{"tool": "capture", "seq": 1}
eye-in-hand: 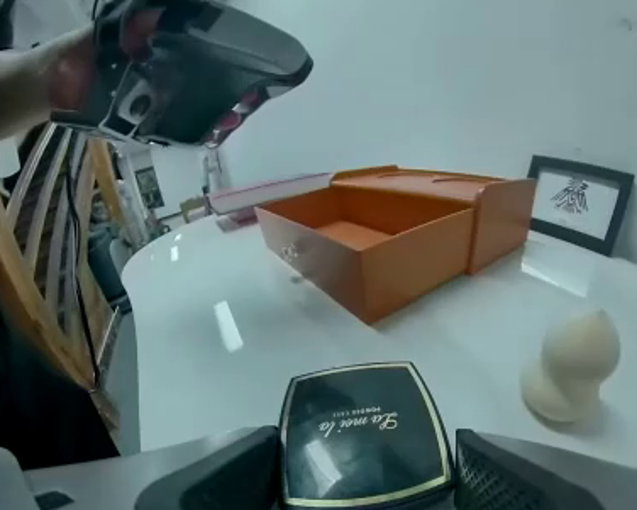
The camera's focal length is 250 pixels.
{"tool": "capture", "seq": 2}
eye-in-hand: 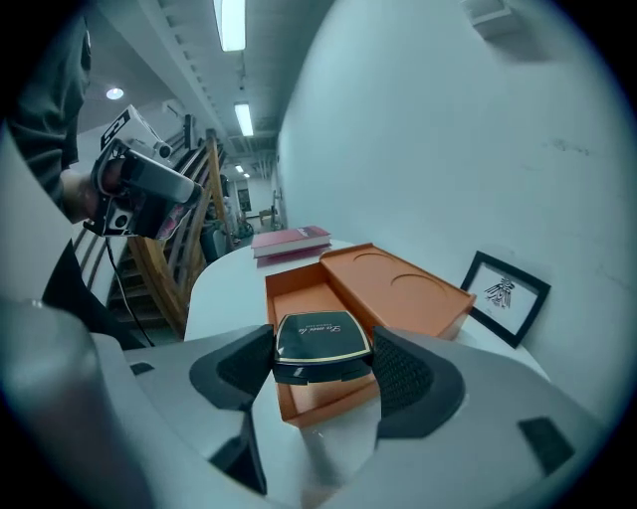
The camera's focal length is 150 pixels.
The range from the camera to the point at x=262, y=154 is 3507 mm.
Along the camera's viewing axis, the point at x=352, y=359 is 72 mm out.
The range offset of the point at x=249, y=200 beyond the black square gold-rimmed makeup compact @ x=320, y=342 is 3828 mm.
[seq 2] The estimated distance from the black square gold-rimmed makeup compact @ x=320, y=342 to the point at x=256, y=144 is 4390 mm.
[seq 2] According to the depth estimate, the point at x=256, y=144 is 3100 mm from the camera.
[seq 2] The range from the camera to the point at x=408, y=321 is 146 mm.
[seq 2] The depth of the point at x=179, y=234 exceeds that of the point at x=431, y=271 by 808 mm.
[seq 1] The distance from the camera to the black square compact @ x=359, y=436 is 77 mm.
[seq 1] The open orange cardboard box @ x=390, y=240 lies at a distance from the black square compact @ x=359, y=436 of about 114 mm.
